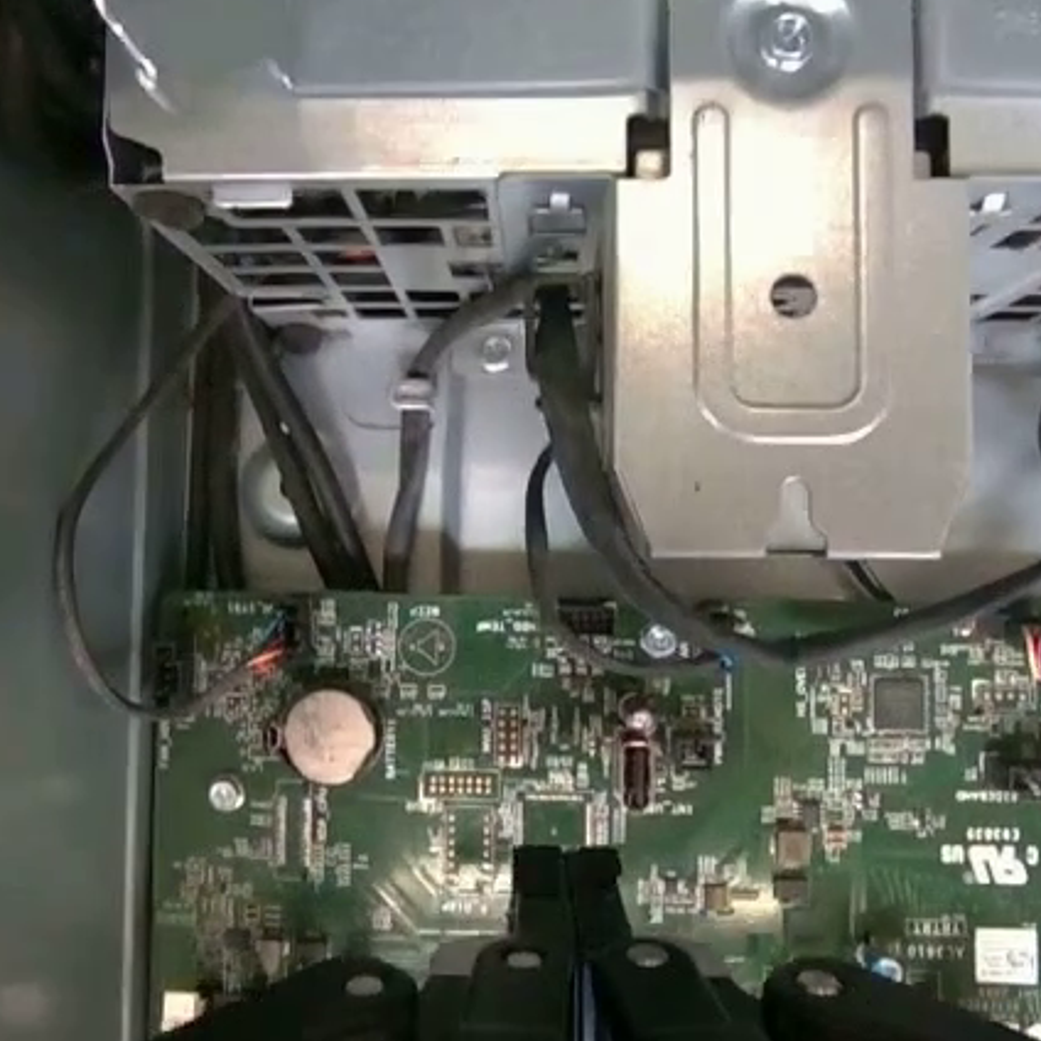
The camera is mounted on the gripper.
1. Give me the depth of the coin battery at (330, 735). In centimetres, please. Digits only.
20.8
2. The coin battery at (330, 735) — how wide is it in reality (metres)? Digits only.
0.020
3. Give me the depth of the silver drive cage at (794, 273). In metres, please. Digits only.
0.133
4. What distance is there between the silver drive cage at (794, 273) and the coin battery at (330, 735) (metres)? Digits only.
0.134
